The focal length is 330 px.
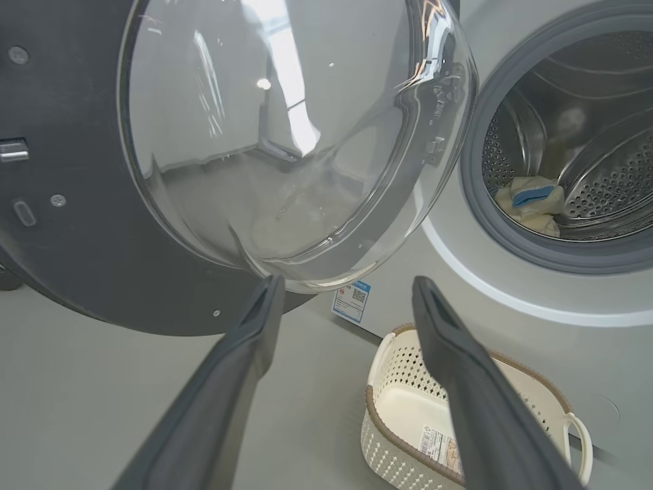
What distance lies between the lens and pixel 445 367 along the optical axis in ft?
0.25

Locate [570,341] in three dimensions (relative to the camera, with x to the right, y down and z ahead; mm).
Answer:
(364, 146, 473)

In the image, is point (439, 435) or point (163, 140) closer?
point (163, 140)

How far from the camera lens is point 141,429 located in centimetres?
50.5

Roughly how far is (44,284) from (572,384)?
66.1 cm

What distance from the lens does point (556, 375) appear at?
509 millimetres

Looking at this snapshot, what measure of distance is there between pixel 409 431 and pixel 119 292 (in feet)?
1.65

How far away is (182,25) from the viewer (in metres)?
0.17

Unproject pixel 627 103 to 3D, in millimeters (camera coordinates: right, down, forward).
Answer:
(571, -270, 573)

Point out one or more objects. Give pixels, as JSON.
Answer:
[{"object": "washing machine door", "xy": [293, 137]}]

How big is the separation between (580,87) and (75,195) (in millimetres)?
809

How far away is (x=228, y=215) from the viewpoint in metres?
0.24

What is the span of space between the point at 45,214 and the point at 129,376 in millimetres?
497

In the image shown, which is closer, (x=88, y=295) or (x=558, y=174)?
(x=88, y=295)

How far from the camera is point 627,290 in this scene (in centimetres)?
41.8

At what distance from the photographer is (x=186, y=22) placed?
0.17m

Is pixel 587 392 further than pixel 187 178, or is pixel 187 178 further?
pixel 587 392

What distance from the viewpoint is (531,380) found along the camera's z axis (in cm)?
50.2
